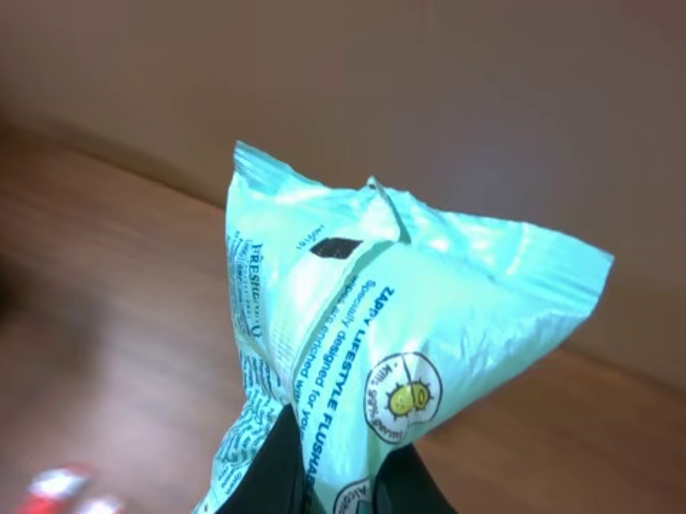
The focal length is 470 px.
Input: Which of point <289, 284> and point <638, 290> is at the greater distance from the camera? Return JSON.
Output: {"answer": "point <638, 290>"}
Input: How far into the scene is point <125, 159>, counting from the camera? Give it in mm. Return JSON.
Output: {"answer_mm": 710}
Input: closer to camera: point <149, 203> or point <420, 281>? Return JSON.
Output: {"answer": "point <420, 281>"}
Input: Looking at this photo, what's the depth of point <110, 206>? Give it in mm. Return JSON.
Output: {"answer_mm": 666}
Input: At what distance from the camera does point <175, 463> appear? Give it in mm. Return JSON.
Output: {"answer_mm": 457}
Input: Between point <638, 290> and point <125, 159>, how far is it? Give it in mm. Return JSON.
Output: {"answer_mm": 696}
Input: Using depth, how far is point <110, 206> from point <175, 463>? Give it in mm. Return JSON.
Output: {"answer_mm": 387}
